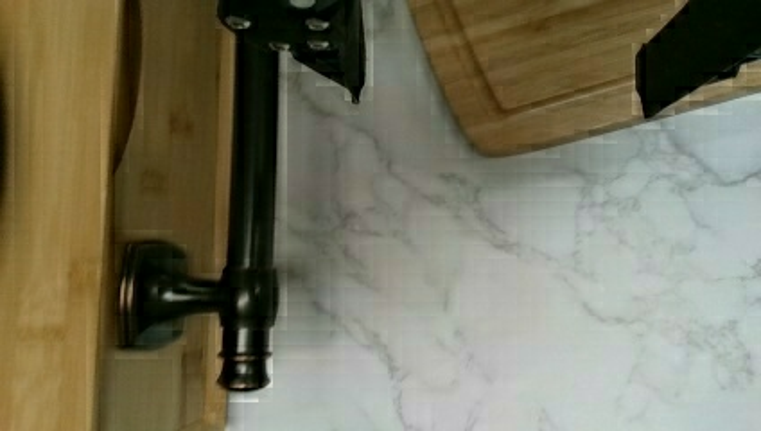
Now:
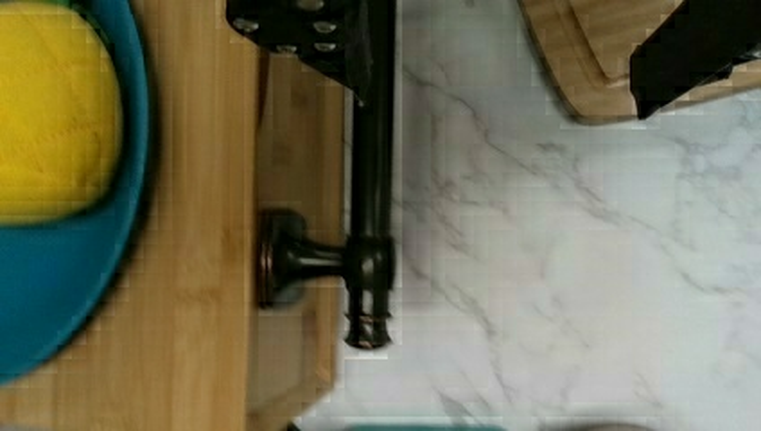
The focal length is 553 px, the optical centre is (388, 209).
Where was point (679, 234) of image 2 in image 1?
[578, 264]
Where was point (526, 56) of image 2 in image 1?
[427, 85]
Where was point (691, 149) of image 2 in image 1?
[591, 180]
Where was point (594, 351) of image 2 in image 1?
[497, 387]
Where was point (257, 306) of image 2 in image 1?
[113, 346]
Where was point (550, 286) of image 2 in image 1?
[452, 320]
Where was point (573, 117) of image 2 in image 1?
[472, 146]
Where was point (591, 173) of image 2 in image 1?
[491, 202]
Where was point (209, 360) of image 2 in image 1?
[51, 407]
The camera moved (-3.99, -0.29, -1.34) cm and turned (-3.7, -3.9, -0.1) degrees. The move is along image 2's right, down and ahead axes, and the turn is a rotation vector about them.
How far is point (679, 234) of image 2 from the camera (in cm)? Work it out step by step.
In image 1: (578, 264)
Lens distortion: small
Without the rotation = (578, 264) rotated by (3.7, 3.9, 0.1) degrees = (620, 229)
Shift in x = 620 - 679 = -59 px
Pixels from centre = 620 - 388 = 232 px
Depth = (focal length * move right - pixels from centre * move ahead) / shift = (553 * (-3.99) - 232 * (-1.34)) / (-59) = (-2206.47 - (-310.88)) / (-59) = -1895.59 / (-59) = 32.1 cm
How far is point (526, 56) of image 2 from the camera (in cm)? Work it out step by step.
In image 1: (427, 85)
Lens distortion: small
Without the rotation = (427, 85) rotated by (3.7, 3.9, 0.1) degrees = (466, 46)
Shift in x = 466 - 526 = -60 px
Pixels from centre = 466 - 388 = 78 px
Depth = (focal length * move right - pixels from centre * move ahead) / shift = (553 * (-3.99) - 78 * (-1.34)) / (-60) = (-2206.47 - (-104.52)) / (-60) = -2101.95 / (-60) = 35.0 cm
